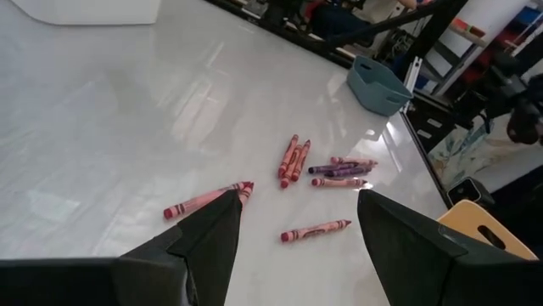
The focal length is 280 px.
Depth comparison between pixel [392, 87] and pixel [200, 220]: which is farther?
Pixel [392, 87] is deeper.
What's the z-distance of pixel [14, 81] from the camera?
Somewhere near 26.9 cm.
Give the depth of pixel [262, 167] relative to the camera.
Roughly 33.4 cm.
